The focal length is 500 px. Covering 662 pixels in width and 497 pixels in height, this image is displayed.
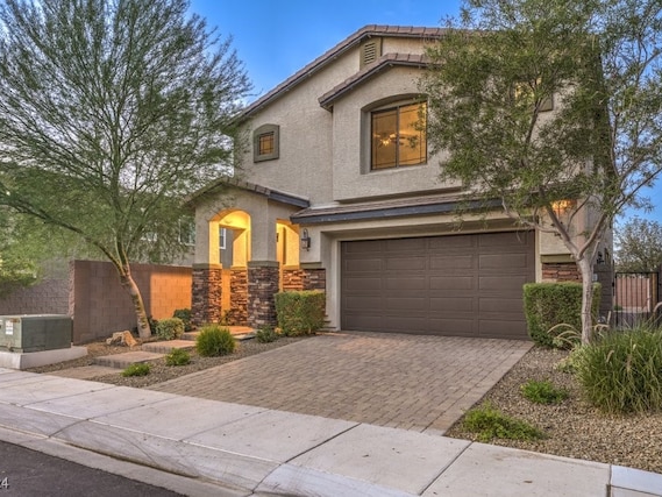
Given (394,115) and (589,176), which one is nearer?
(589,176)

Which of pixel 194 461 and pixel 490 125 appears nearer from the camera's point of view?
pixel 194 461

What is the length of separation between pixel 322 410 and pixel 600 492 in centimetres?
335

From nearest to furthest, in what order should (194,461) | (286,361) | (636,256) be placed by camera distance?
(194,461), (286,361), (636,256)

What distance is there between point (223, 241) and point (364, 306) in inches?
559

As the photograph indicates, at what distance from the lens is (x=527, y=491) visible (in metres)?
4.04

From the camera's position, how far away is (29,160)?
406 inches

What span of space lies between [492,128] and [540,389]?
4045 millimetres

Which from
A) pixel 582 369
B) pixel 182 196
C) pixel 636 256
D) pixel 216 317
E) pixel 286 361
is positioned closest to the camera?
pixel 582 369

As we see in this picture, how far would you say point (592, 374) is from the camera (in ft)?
19.8

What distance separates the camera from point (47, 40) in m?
10.1

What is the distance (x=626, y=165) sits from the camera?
7.75m

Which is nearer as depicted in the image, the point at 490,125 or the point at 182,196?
the point at 490,125

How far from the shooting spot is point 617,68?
7571 mm

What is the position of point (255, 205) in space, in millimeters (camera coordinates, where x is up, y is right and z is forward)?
(1185, -2084, 13745)

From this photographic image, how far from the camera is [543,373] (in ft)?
26.7

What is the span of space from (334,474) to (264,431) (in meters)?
1.41

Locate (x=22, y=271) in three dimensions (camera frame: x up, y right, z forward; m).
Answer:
(-0.78, -10.31, 16.46)

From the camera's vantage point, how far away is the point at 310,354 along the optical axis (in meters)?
10.5

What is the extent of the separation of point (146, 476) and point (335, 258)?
1016 centimetres

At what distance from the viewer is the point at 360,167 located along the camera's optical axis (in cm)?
1381

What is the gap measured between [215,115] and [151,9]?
2.59 meters

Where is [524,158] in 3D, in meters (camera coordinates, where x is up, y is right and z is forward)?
(1.42, 3.05, 8.04)
